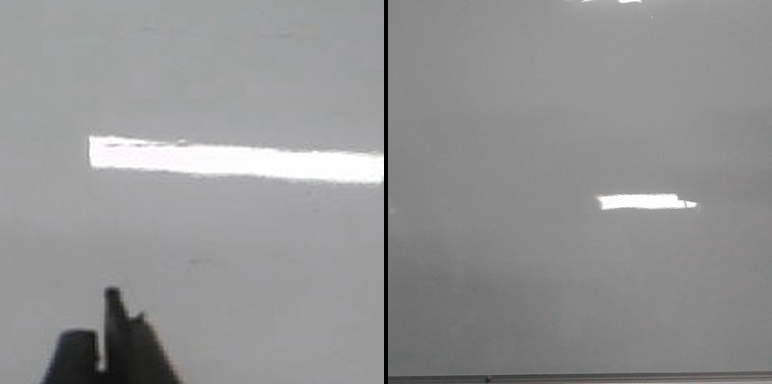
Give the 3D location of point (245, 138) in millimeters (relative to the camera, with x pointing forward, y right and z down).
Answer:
(382, 22, -22)

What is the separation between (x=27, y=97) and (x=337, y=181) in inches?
5.32

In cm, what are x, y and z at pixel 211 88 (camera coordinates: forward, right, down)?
(38.2, 0.8, -4.4)

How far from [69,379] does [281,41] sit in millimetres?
304

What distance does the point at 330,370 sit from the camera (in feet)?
1.240

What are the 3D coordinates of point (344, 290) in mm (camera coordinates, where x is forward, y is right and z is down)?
(380, 62, 40)

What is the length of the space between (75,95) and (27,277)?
0.080 meters

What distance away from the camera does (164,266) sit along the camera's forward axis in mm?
377

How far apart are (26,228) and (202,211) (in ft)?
0.246

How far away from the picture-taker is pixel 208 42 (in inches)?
15.10

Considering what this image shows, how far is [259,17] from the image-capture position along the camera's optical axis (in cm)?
38.5

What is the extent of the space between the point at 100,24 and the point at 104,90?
2.9 cm

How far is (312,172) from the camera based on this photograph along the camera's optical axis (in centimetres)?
38.2

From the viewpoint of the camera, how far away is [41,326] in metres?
0.375

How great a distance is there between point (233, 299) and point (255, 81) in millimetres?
92

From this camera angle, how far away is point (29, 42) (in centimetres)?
38.0

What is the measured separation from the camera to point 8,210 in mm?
377

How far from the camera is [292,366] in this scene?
378mm
